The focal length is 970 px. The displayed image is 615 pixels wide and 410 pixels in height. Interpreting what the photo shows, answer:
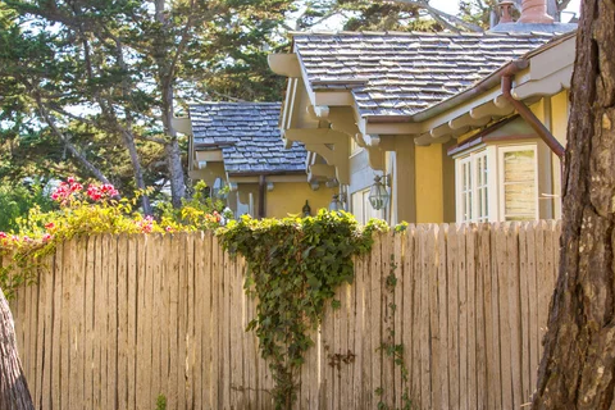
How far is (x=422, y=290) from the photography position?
22.0 feet

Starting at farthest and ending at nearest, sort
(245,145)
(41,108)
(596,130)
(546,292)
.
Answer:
1. (41,108)
2. (245,145)
3. (546,292)
4. (596,130)

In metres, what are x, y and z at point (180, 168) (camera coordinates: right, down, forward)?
(-3.96, -1.13, 29.96)

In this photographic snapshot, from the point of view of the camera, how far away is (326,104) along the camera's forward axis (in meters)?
11.8

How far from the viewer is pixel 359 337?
6.77 m

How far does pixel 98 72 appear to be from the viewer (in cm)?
2935

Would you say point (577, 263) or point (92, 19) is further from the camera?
point (92, 19)

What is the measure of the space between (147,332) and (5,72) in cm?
2210

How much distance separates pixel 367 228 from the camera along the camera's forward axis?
22.0 feet

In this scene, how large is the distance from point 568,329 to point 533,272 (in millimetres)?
3140

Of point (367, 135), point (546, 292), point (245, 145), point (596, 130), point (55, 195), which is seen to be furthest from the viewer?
point (245, 145)

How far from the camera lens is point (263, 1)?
28.7 metres

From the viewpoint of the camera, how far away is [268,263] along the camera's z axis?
6.85m

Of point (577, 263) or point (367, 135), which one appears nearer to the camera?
point (577, 263)

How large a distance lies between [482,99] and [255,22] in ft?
69.6

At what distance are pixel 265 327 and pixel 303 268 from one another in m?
0.51

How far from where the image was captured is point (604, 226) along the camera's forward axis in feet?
10.8

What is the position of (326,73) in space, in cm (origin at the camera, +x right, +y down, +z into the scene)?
(23, -163, 1205)

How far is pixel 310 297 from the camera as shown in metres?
6.77

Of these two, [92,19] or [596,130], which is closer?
[596,130]

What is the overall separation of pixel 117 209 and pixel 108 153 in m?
24.3

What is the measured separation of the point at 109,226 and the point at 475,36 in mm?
7812

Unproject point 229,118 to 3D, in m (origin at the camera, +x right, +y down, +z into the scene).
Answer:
(-1.63, -1.81, 20.28)
